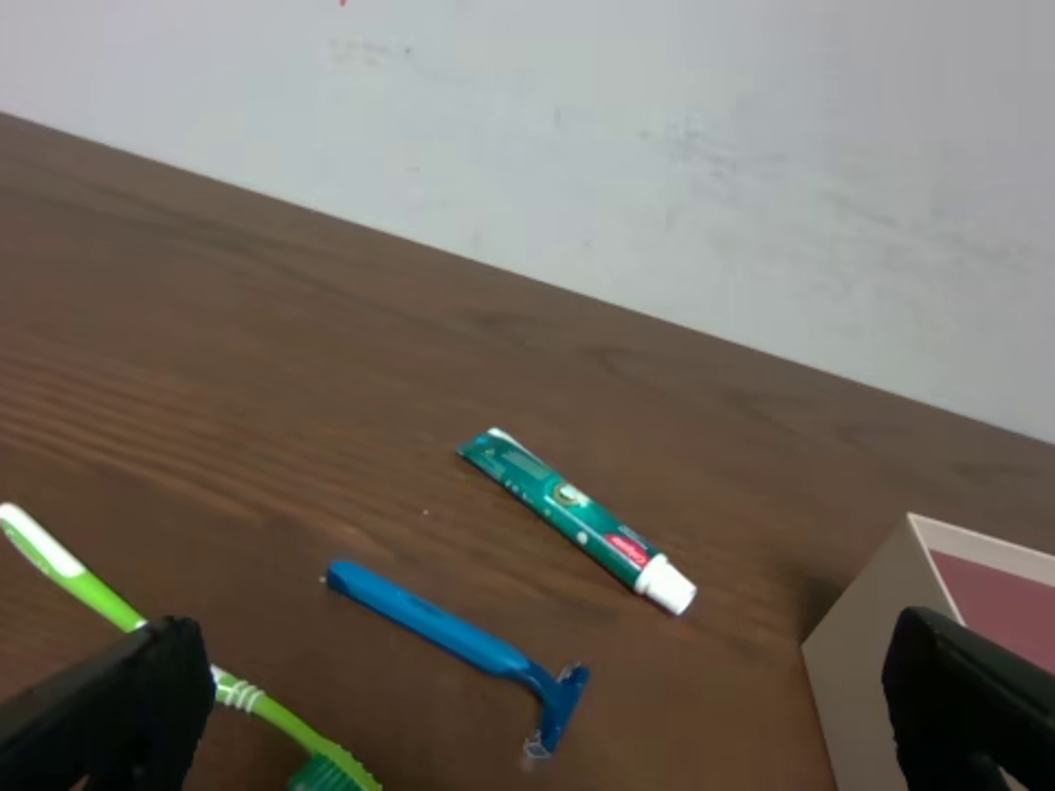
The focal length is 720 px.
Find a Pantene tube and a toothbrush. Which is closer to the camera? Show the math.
Pantene tube: at (493, 451), depth ≈ 38.8 cm
Toothbrush: at (64, 572), depth ≈ 26.5 cm
Compare the depths: 26.5 < 38.8
Closer: toothbrush
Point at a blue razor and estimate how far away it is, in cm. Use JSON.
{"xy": [440, 627], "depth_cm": 28.5}
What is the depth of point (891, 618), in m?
0.289
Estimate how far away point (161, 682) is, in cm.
8.4
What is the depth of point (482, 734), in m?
0.265
